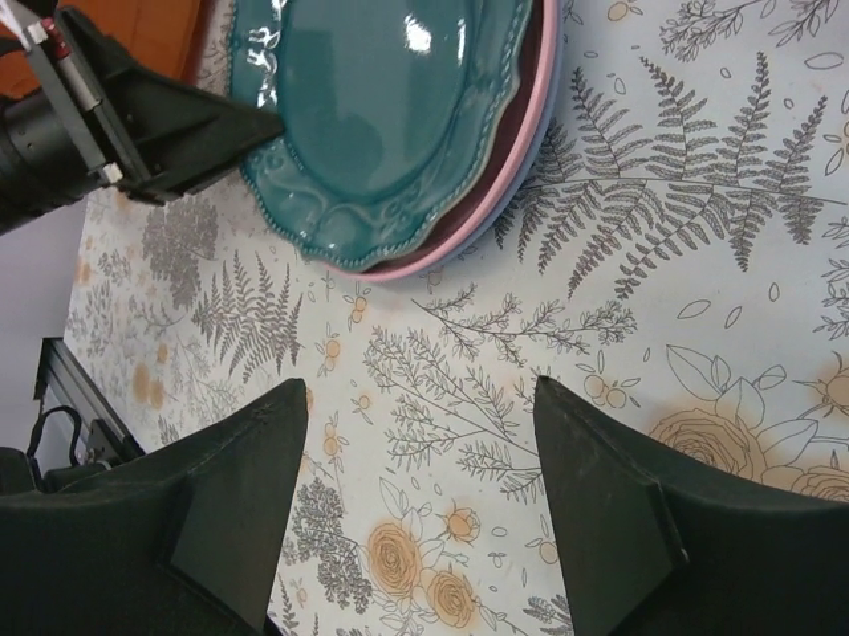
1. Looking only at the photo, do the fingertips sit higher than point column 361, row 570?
yes
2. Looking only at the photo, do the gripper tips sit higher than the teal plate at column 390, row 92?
no
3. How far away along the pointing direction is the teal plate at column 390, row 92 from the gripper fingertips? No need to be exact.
approximately 7 in
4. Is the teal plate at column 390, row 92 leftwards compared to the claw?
yes
